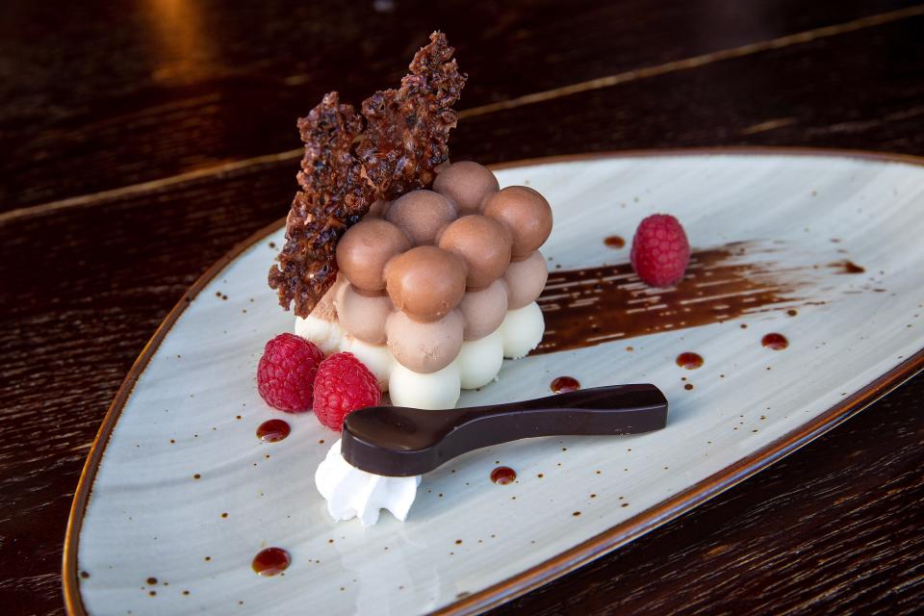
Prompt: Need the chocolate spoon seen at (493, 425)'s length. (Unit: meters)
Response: Roughly 0.09 m

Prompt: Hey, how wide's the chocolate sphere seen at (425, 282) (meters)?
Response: Roughly 0.02 m

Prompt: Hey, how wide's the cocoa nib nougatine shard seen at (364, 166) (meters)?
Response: Roughly 0.04 m

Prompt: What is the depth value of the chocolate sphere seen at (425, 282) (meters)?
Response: Roughly 0.40 m

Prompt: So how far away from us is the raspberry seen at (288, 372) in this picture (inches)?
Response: Roughly 17 in

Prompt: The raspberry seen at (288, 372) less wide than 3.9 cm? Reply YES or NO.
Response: YES

